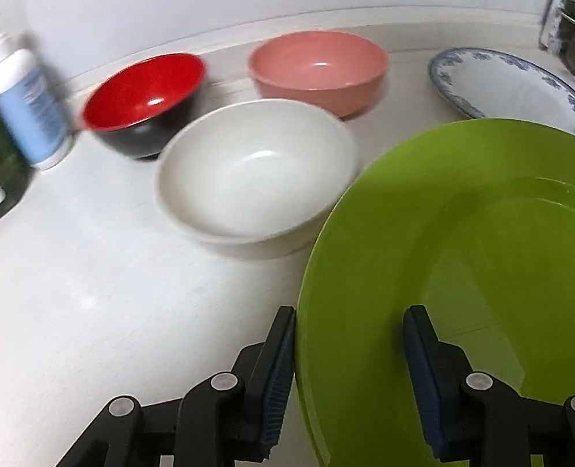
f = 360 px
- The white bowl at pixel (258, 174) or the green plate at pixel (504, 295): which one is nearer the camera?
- the green plate
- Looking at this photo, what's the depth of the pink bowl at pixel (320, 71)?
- approximately 33.0 centimeters
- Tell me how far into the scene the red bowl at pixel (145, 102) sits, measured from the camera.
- approximately 31.1 centimeters
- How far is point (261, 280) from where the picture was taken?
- approximately 21.9 centimeters
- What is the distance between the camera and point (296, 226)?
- approximately 17.7 centimeters
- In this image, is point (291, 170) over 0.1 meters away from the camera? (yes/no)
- yes
